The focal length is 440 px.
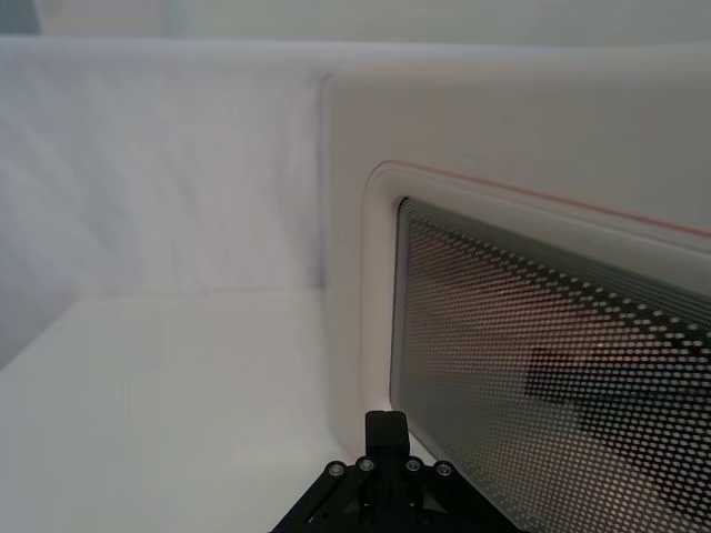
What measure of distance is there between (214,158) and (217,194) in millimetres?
42

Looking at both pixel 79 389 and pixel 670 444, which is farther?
pixel 79 389

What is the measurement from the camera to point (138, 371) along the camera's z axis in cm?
40.7

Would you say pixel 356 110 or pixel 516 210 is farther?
pixel 356 110

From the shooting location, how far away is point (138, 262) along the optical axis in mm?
533

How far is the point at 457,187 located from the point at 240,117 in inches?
14.99

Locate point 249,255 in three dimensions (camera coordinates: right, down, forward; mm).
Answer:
(-137, -13, 548)

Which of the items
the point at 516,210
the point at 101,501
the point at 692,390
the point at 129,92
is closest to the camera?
the point at 692,390

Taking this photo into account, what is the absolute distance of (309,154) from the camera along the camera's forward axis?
508 millimetres

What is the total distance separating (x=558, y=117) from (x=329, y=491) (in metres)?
0.13

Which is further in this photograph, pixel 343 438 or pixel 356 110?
pixel 343 438

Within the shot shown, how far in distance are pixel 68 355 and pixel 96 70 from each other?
0.949ft

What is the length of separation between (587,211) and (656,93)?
0.110 feet

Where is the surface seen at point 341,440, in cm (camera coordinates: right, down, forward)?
(-1.3, 12.9, 32.6)

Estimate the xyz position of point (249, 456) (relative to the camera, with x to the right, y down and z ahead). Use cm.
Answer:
(-8.1, 14.1, 32.4)

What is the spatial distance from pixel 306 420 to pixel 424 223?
0.23 meters

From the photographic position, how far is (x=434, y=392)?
217mm

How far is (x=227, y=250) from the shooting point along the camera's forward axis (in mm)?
542

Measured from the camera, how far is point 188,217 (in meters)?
0.52

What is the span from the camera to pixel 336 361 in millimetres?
291

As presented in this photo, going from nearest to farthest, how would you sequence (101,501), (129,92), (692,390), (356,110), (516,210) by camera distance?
1. (692,390)
2. (516,210)
3. (356,110)
4. (101,501)
5. (129,92)

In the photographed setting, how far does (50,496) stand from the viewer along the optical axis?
0.29m

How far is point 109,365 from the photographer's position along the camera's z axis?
1.351 ft
